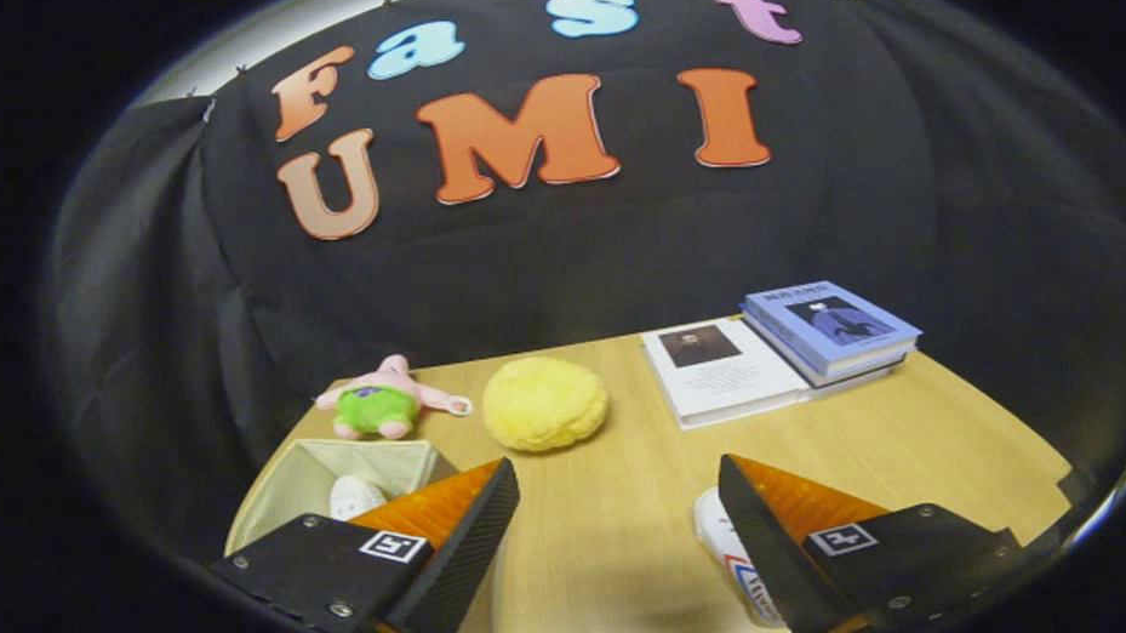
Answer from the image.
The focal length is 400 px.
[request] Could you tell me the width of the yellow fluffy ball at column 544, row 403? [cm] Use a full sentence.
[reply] Measured across, the yellow fluffy ball at column 544, row 403 comes to 15.8cm.
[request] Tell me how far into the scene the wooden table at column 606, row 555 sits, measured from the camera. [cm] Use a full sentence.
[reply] The range from the camera to the wooden table at column 606, row 555 is 32.3cm.
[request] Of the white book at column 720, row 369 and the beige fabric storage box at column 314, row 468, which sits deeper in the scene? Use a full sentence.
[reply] In terms of distance to the camera, between the white book at column 720, row 369 and the beige fabric storage box at column 314, row 468 the larger belongs to the white book.
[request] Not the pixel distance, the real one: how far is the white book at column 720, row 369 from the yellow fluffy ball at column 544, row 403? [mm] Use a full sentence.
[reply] The yellow fluffy ball at column 544, row 403 lies at a distance from the white book at column 720, row 369 of about 275mm.
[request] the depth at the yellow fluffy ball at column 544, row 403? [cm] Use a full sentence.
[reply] Seen from the camera, the yellow fluffy ball at column 544, row 403 lies at a depth of 45.1cm.
